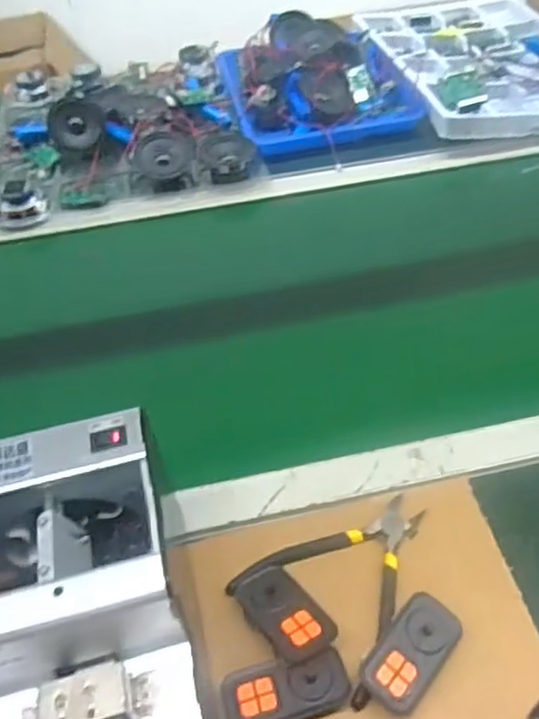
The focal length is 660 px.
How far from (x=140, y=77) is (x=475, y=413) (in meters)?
0.839

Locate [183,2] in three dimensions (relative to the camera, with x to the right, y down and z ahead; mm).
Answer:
(-286, -1207, 2297)

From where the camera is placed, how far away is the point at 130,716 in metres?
0.338

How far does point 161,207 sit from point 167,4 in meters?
1.765

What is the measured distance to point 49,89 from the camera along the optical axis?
1087 mm

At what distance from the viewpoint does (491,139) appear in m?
0.840

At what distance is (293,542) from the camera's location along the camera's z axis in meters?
0.489

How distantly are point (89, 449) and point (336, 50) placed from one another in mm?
777

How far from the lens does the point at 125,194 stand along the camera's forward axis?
0.853 meters

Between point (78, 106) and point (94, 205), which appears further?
point (78, 106)

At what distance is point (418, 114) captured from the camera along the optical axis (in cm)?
89.7

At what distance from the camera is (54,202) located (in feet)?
2.741

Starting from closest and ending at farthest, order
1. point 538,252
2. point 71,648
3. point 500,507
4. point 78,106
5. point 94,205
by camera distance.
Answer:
point 71,648 → point 500,507 → point 94,205 → point 78,106 → point 538,252

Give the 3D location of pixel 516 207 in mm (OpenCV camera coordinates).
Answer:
(424, -259, 1118)

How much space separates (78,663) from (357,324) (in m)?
0.962

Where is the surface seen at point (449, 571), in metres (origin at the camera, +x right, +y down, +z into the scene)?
(0.128, 0.151, 0.462)

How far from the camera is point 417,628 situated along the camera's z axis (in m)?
0.415

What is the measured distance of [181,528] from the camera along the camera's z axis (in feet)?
1.643

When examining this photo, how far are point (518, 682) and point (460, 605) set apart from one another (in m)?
0.058

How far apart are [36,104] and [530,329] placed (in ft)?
2.975

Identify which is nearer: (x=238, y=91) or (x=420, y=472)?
(x=420, y=472)

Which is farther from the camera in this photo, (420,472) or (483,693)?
(420,472)

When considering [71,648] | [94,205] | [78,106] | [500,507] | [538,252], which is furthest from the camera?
[538,252]
